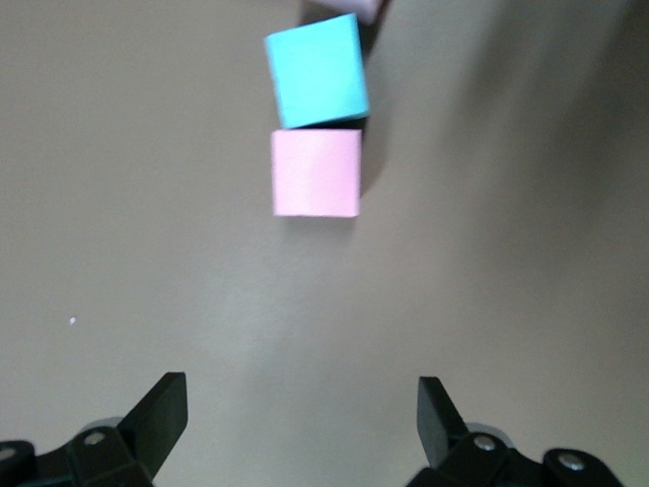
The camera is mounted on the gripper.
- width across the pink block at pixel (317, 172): 0.06 m.
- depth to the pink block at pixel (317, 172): 0.28 m.
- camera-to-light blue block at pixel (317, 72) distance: 0.26 m.
